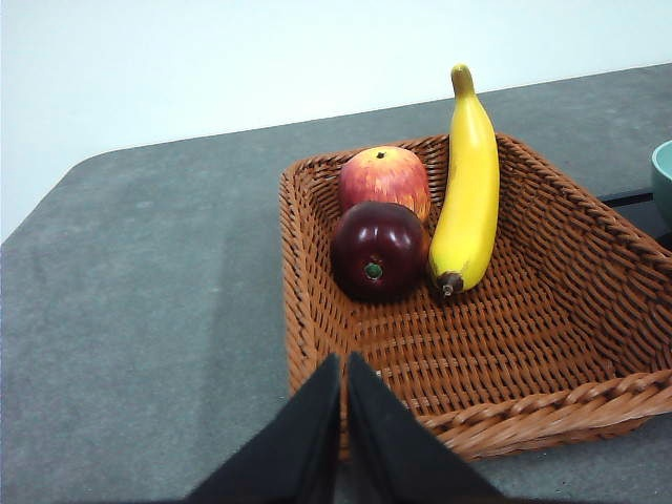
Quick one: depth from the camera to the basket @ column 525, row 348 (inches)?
10.8
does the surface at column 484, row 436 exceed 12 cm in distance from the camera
Yes.
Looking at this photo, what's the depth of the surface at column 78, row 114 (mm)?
641
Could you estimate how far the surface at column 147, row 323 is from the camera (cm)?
34.1
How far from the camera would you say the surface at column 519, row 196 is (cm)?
35.5
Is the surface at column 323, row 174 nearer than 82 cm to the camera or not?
Yes.
